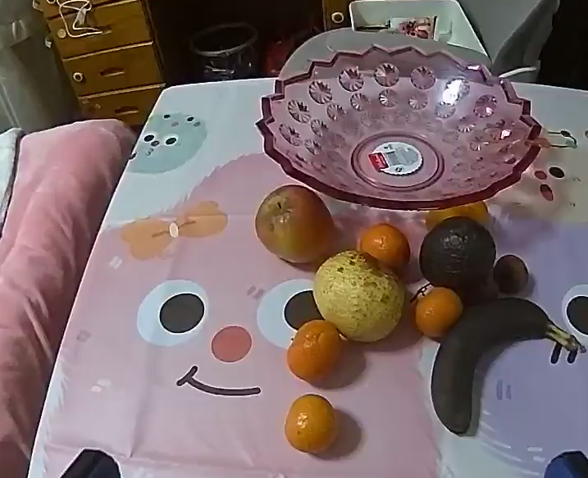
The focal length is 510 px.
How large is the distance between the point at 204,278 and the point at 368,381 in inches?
7.03

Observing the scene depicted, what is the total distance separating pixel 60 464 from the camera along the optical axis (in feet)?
1.159

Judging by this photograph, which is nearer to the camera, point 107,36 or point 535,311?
point 535,311

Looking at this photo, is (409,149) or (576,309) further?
(409,149)

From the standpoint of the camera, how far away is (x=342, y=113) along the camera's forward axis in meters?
0.564

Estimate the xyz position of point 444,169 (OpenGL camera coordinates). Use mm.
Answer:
(158, 77, -516)

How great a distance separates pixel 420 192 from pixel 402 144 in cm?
7.8

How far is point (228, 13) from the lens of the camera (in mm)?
1714

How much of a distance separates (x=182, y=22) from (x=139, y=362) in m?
1.444

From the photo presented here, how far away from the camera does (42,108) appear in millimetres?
1512

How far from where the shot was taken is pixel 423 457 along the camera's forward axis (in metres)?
0.330

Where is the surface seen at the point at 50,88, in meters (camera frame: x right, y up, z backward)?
(-0.822, 0.531, -1.524)

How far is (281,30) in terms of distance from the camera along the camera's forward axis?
173.9 centimetres

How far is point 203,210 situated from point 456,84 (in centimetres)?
31.7

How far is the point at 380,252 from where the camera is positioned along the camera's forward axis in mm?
408

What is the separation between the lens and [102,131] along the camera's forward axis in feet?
2.876

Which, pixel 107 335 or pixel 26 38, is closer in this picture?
pixel 107 335
